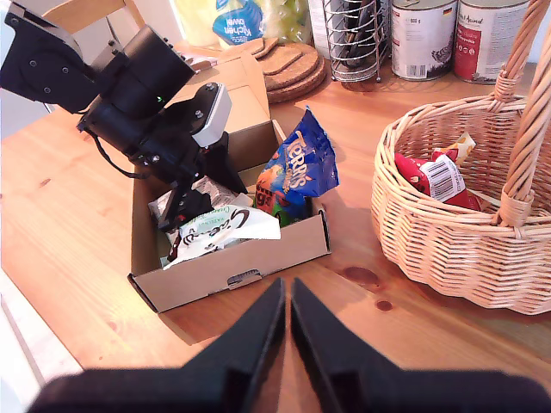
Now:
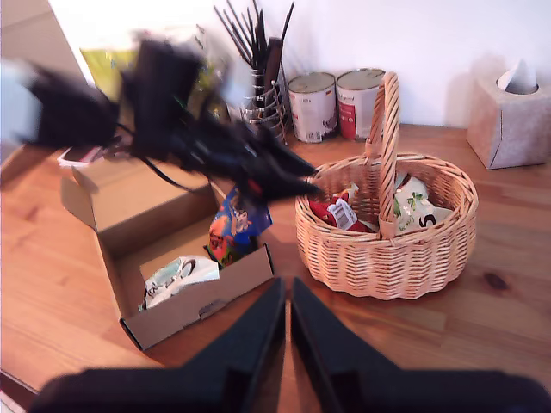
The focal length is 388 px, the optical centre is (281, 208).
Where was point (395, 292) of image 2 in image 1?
[503, 302]
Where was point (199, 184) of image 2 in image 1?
[258, 120]
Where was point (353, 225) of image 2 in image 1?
[456, 196]
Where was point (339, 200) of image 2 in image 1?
[442, 158]
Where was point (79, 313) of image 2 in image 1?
[111, 250]
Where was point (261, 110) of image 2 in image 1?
[353, 32]
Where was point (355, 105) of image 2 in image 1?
[483, 31]
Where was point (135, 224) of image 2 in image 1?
hidden
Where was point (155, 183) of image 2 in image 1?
hidden
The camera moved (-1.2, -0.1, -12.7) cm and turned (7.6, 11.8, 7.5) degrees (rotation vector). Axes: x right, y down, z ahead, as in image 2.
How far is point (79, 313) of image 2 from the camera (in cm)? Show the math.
Same point in image 1: (111, 250)
Lens distortion: small
Without the rotation = (111, 250) rotated by (-7.6, -11.8, -7.5) degrees = (10, 343)
Disparity in x = 10 - 79 = -69 px
Pixels from centre = 10 - 281 = -271 px
Depth = (focal length · move right - pixels from centre · move ahead) / disparity = (388 · (-1.2) - (-271) · (-12.7)) / (-69) = (-465.6 - 3441.7) / (-69) = -3907.3 / (-69) = 56.6 cm
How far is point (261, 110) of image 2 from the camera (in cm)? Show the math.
Same point in image 1: (353, 32)
Lens distortion: small
Without the rotation = (353, 32) rotated by (-7.6, -11.8, -7.5) degrees = (252, 90)
Disparity in y = 90 - 110 = -20 px
Pixels from centre = 90 - 208 = -118 px
Depth = (focal length · move down - pixels from centre · move ahead) / disparity = (388 · (-0.1) - (-118) · (-12.7)) / (-20) = (-38.8 - 1498.6) / (-20) = -1537.4 / (-20) = 76.9 cm
